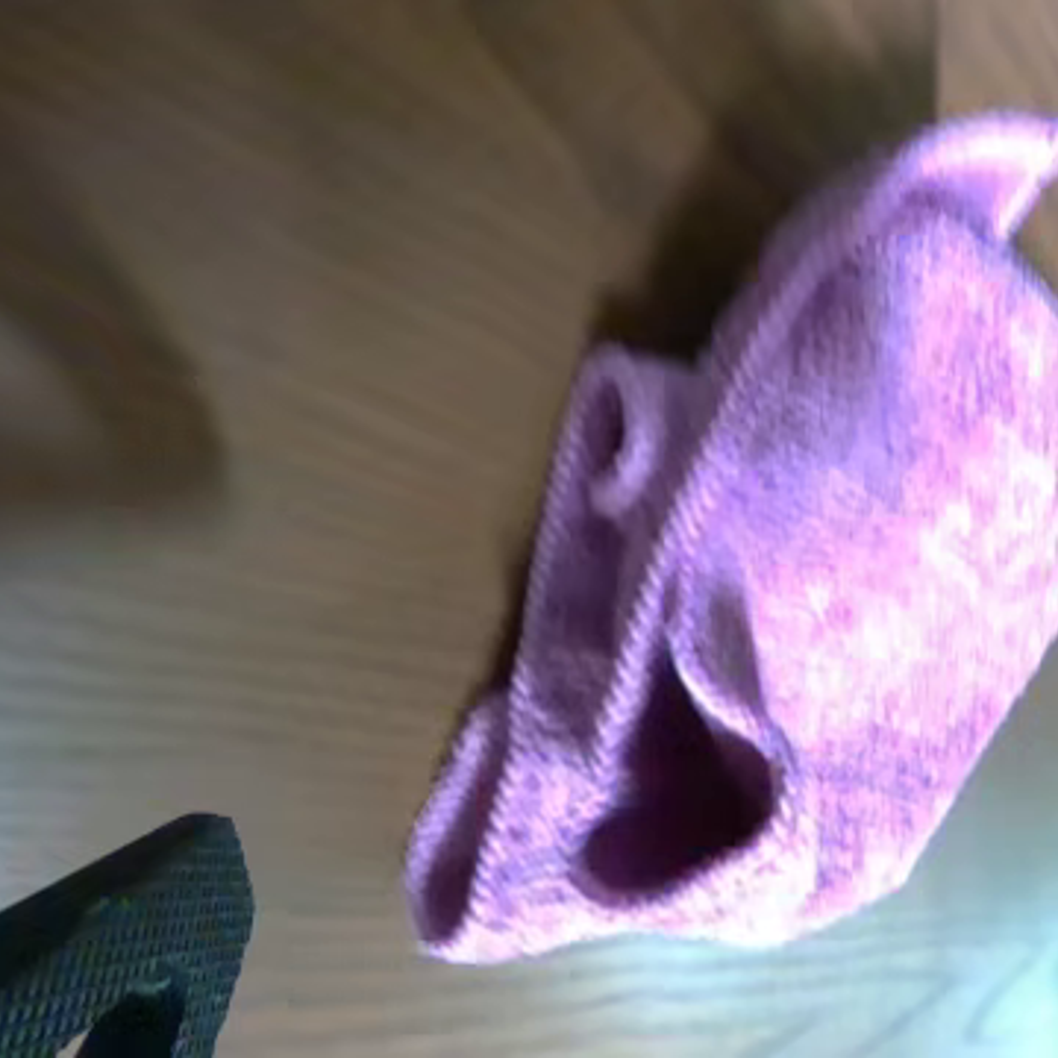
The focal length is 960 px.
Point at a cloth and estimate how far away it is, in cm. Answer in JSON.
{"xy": [836, 501], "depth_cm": 15.1}
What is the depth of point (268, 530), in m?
0.131
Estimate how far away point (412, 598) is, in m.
0.150
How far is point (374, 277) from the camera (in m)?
0.128
